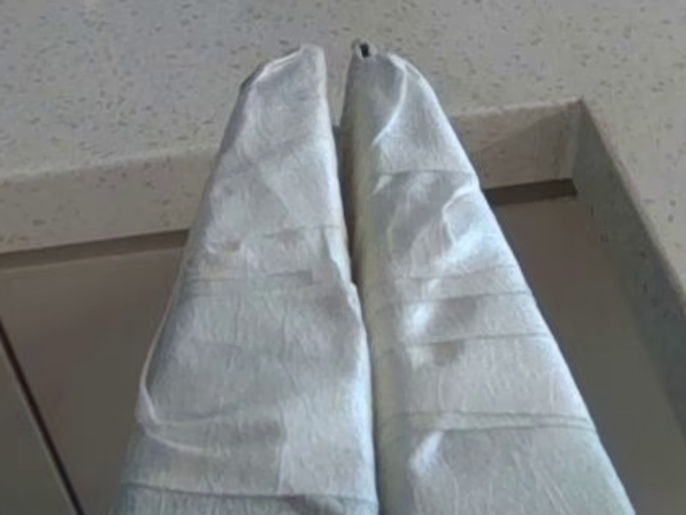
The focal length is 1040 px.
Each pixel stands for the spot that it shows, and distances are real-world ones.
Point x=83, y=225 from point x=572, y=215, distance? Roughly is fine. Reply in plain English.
That's roughly 171 mm.

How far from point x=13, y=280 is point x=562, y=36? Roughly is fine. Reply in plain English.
It comes to 216 mm.

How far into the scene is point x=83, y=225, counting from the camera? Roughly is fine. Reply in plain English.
Roughly 353 mm.

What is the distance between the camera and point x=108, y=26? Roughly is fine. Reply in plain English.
Point x=108, y=26 sits about 385 mm away.

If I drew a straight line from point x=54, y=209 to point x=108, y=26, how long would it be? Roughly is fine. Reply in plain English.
82 mm or so.

